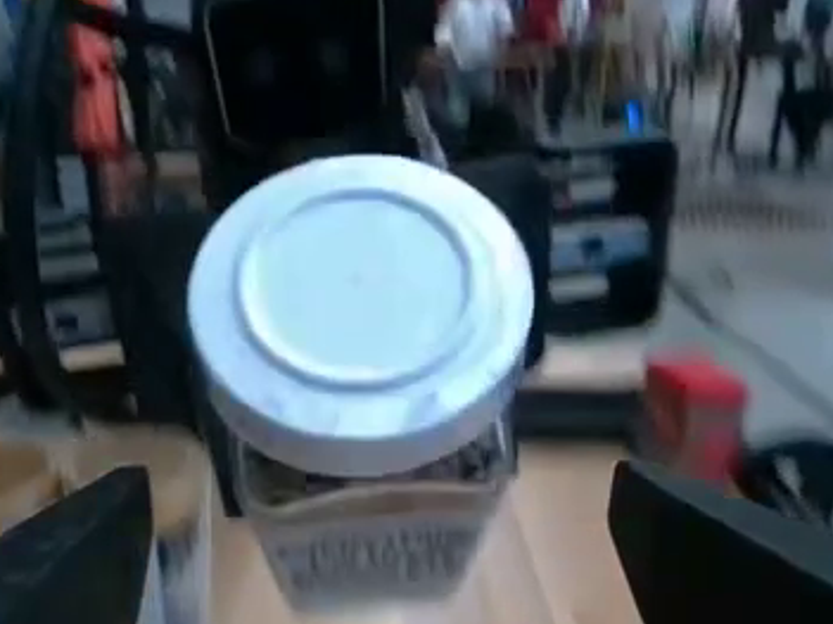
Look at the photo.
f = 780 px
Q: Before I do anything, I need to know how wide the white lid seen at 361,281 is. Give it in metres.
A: Best guess: 0.046 metres.
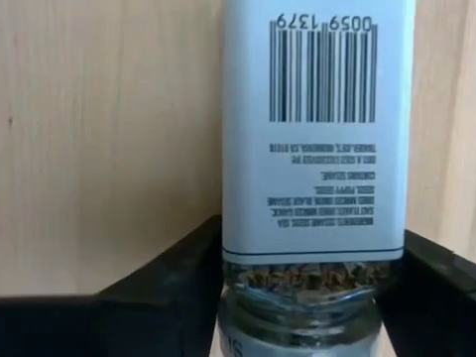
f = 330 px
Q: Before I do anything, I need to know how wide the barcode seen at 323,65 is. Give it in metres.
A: Best guess: 0.022 metres.
